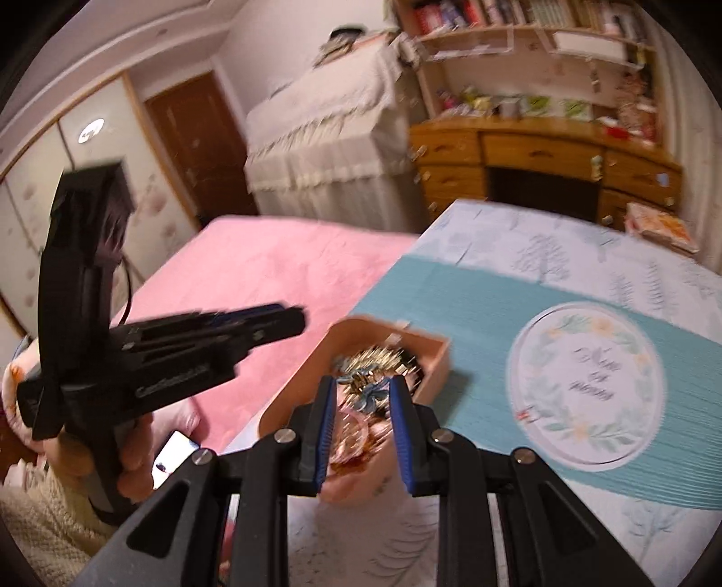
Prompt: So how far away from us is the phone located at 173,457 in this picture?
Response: About 39.4 cm

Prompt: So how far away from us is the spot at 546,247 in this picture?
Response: About 35.5 cm

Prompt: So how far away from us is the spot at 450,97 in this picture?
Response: About 107.4 cm

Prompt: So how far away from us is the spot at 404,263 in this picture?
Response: About 43.5 cm

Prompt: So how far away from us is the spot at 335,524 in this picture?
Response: About 19.5 cm

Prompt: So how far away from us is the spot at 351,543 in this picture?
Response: About 17.8 cm

